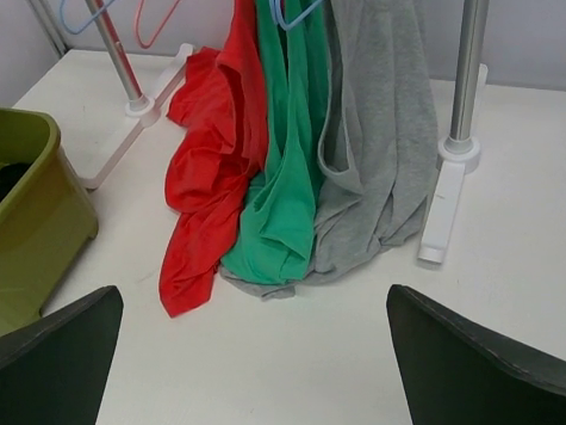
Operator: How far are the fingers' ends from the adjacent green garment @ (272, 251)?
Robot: around 38.9 cm
